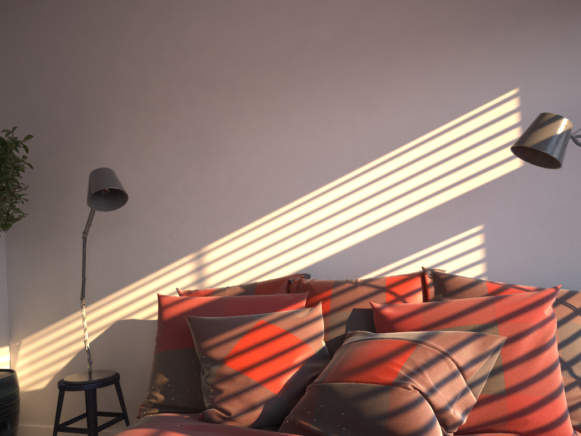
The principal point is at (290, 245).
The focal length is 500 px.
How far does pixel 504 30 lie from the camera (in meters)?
2.43

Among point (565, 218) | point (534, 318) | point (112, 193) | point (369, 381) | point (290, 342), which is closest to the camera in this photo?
point (369, 381)

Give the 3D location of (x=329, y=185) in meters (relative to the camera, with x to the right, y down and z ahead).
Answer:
(0.21, -0.32, 2.71)

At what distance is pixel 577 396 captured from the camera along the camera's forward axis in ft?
6.11

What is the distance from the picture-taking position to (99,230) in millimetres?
3211

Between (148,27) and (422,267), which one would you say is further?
(148,27)

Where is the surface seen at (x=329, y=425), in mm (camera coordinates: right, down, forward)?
(126, 581, 1624)

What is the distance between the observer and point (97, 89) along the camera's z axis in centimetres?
321

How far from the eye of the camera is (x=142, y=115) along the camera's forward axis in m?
3.10

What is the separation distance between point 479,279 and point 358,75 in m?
1.23

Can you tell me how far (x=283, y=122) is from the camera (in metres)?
2.80

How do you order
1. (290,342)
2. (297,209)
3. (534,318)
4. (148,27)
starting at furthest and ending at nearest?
(148,27)
(297,209)
(290,342)
(534,318)

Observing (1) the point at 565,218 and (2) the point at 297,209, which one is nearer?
(1) the point at 565,218

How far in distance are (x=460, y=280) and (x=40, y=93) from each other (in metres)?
2.93

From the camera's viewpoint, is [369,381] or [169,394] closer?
[369,381]

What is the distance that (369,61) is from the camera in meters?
2.64

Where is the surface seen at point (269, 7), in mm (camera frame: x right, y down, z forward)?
(-116, -1337, 2824)

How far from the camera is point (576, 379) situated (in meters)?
1.89

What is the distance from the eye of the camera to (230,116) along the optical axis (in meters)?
2.91

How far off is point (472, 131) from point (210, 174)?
145 centimetres

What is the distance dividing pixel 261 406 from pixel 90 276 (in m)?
1.87

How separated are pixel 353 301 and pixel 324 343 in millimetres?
253

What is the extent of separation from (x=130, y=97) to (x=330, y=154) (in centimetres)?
136
